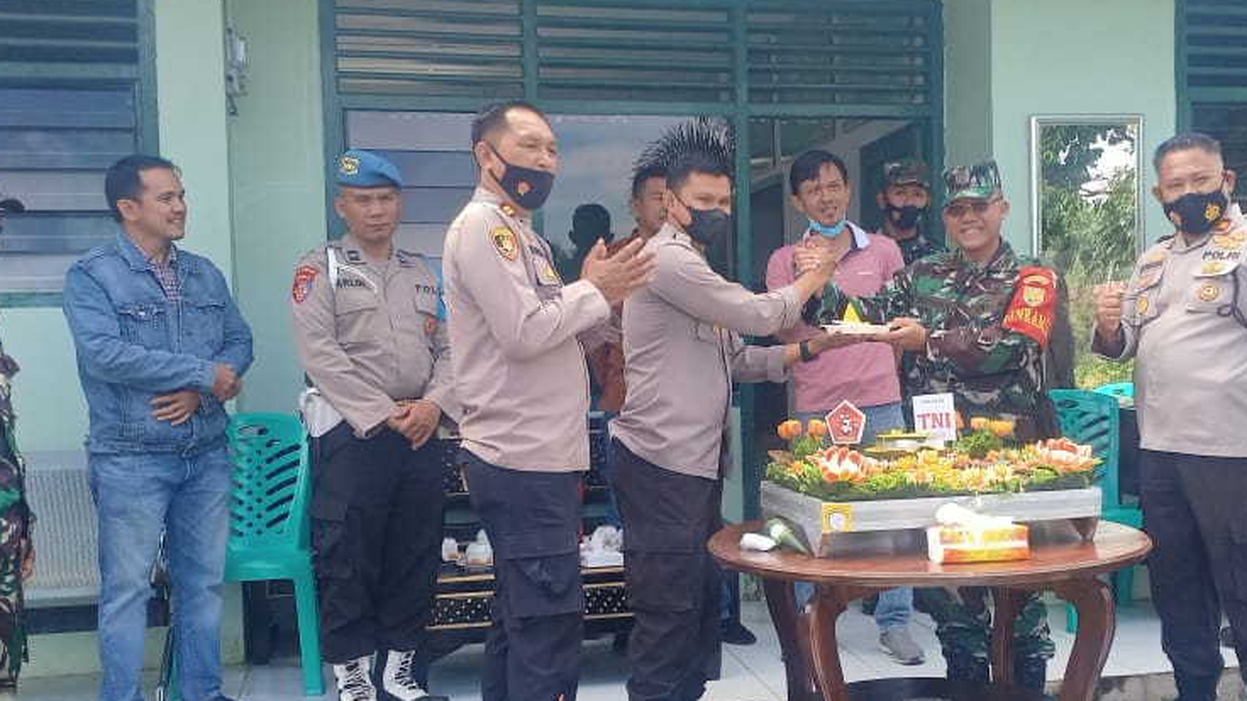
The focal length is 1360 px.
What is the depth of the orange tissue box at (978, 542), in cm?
355.1
